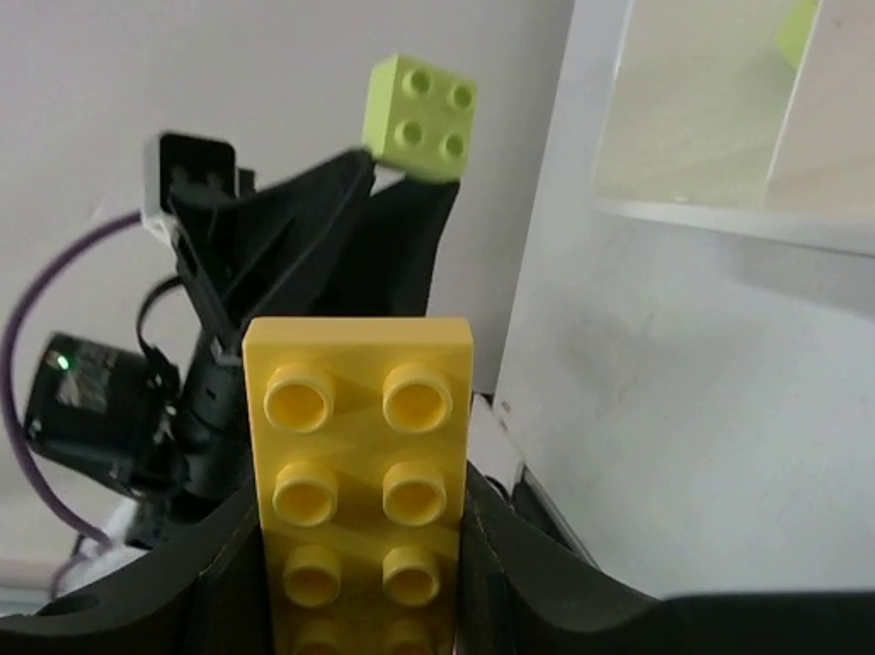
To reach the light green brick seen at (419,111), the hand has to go right.
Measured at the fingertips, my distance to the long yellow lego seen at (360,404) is 5 cm.
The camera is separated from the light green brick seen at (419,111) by 21 cm.
